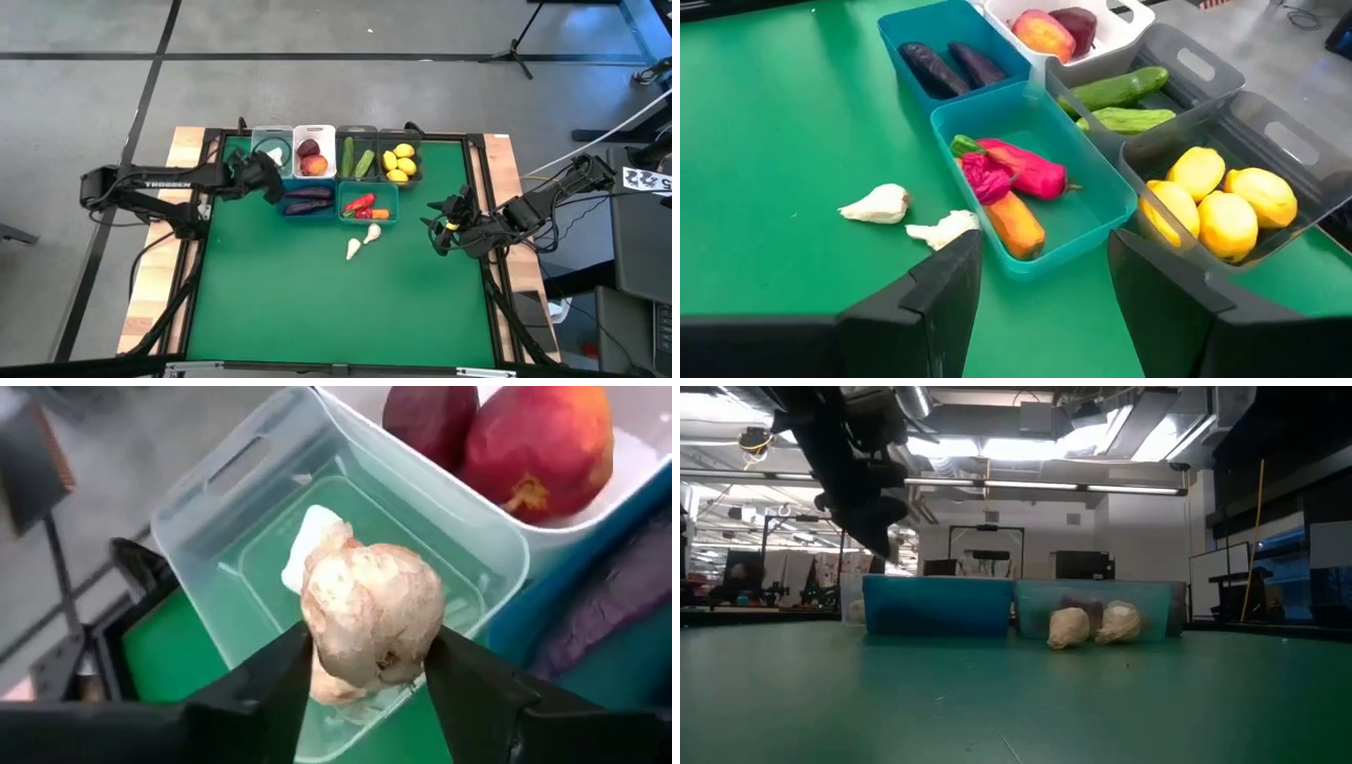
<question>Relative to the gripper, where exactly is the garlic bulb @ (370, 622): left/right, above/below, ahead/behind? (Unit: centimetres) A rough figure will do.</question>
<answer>left: 0, up: 2 and back: 2</answer>
